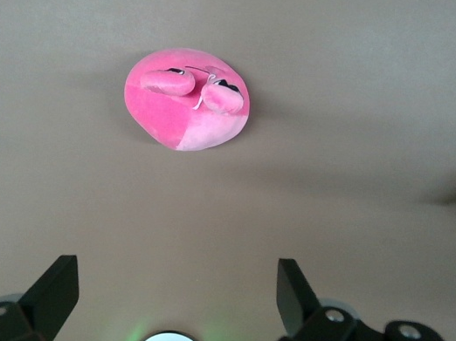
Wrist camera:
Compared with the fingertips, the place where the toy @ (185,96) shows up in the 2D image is higher.
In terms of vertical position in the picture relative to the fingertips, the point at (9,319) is further down.
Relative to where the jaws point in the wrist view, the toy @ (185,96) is 4 inches up.
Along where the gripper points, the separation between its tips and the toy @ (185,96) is 10 inches.
